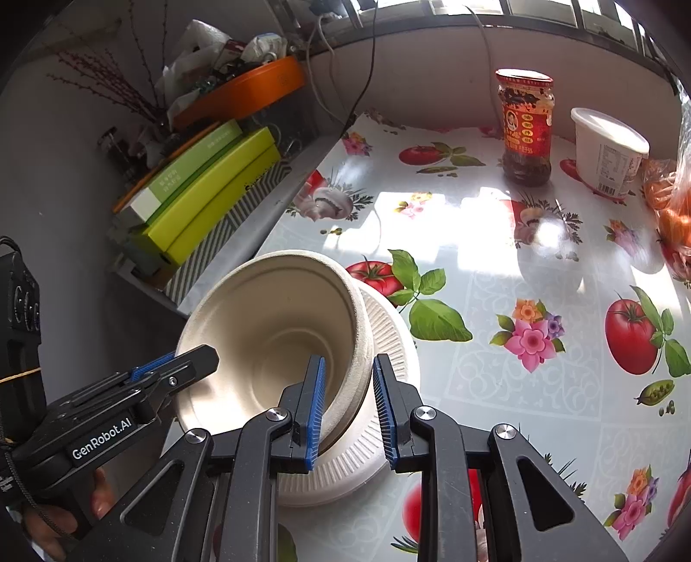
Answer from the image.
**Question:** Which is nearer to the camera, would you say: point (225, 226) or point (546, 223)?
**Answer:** Point (546, 223) is closer to the camera.

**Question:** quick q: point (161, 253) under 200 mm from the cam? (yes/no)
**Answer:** no

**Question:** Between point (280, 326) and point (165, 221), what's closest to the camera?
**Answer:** Point (280, 326) is closer to the camera.

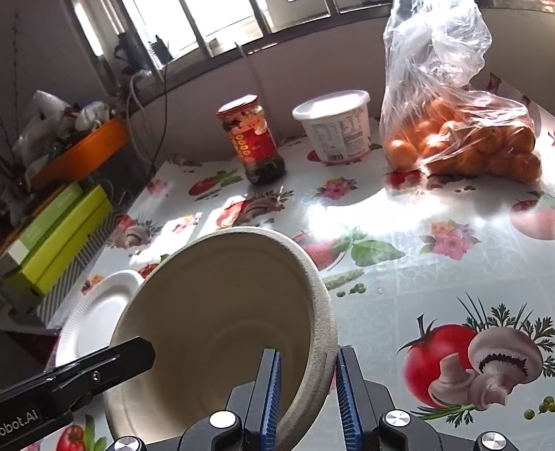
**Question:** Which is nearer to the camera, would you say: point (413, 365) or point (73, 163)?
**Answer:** Point (413, 365) is closer to the camera.

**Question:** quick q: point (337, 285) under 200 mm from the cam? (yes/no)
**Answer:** no

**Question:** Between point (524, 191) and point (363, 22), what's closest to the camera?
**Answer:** Point (524, 191) is closer to the camera.

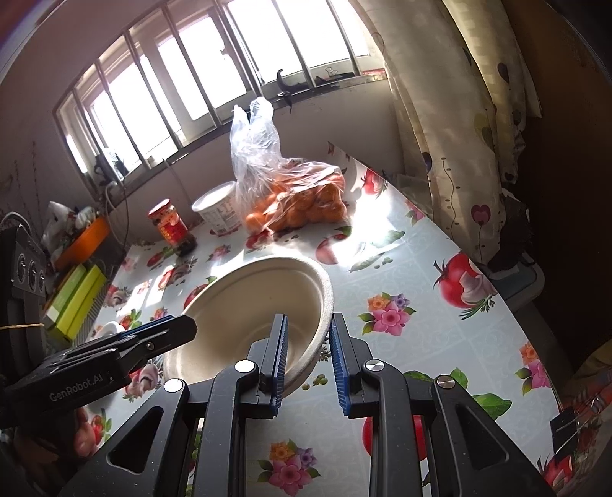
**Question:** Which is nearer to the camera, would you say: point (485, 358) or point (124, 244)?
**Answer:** Point (485, 358) is closer to the camera.

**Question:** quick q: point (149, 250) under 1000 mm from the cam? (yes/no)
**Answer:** yes

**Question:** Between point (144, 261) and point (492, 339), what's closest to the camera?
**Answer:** Point (492, 339) is closer to the camera.

